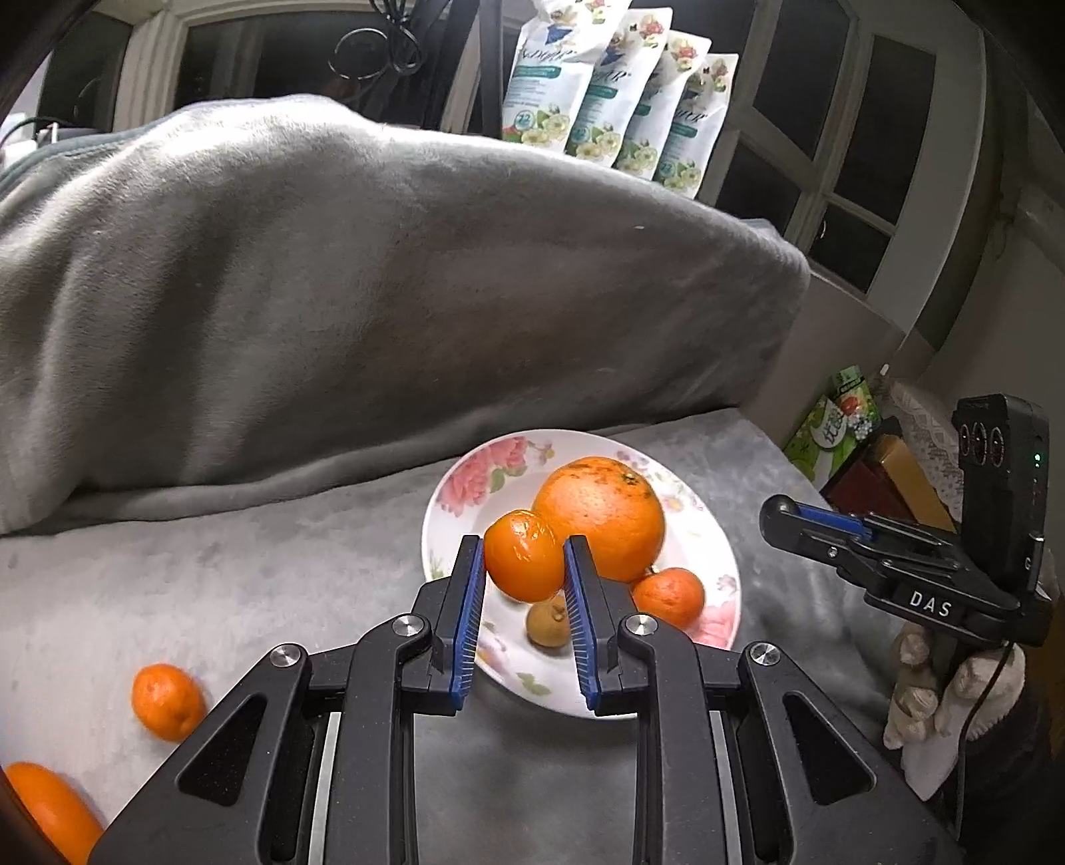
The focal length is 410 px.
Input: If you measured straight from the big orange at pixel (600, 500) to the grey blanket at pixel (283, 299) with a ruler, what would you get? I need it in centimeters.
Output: Close to 17.4 centimeters.
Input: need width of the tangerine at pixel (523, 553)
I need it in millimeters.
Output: Around 22 millimeters across.
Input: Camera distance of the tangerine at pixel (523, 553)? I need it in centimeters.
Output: About 11.0 centimeters from the camera.
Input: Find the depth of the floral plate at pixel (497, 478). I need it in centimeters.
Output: About 23.7 centimeters.
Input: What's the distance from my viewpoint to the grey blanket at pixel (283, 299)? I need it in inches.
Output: About 5.9 inches from the camera.
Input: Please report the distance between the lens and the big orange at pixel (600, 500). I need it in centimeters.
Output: Close to 19.0 centimeters.
